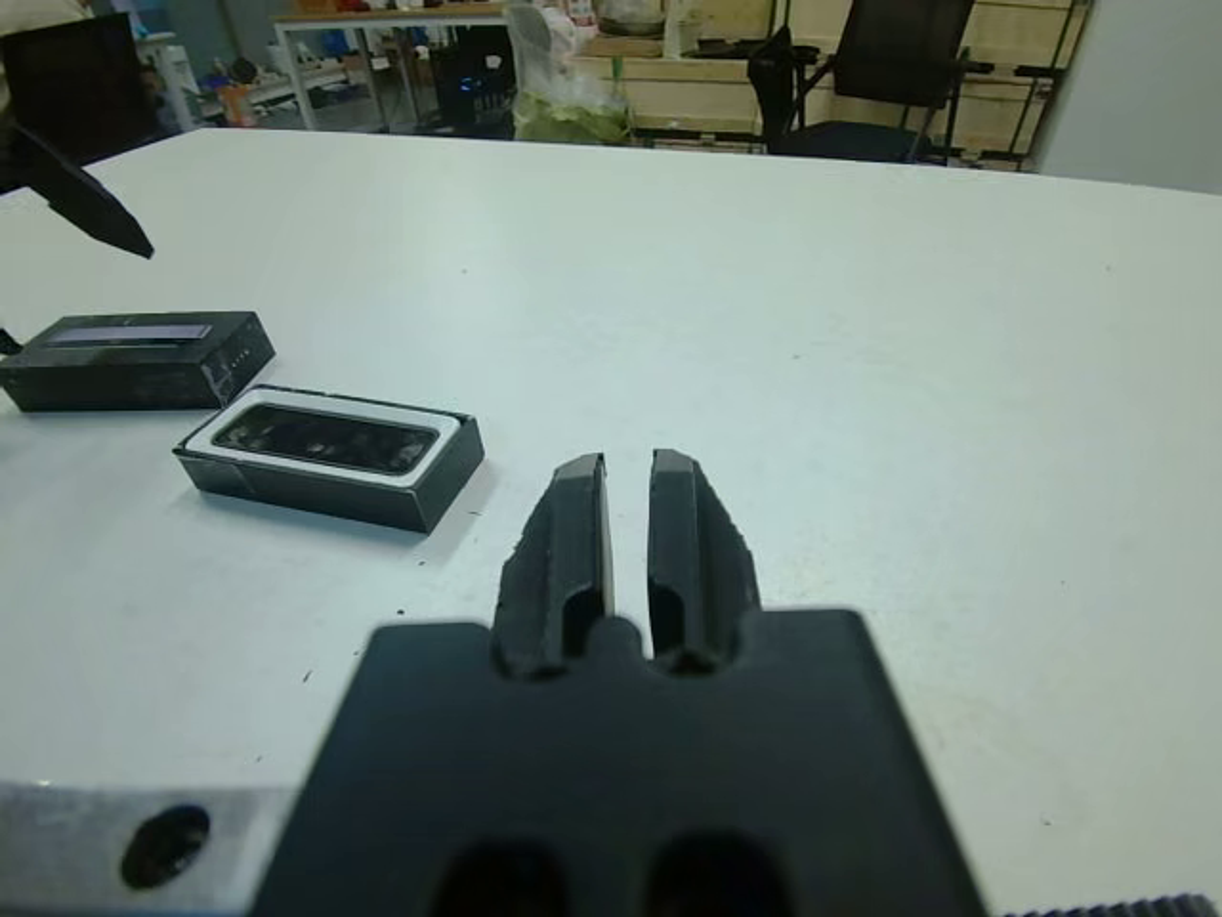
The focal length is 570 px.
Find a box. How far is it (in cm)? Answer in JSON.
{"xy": [411, 499], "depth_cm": 20.1}
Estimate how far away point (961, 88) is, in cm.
188.0
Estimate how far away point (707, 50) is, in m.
2.08
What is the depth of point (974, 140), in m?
1.98
